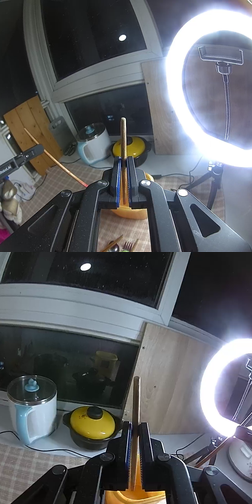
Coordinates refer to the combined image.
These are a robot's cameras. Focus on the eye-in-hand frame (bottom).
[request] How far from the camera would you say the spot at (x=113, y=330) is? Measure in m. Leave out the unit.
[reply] 0.479
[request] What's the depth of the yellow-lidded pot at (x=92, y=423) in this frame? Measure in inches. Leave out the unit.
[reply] 17.2
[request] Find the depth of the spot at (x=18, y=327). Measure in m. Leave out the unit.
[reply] 0.451
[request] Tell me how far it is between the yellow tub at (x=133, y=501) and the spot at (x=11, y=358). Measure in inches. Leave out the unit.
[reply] 24.7
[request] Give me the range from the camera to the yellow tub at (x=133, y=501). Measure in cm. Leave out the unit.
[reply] 20.3
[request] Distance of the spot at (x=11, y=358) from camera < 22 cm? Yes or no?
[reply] No
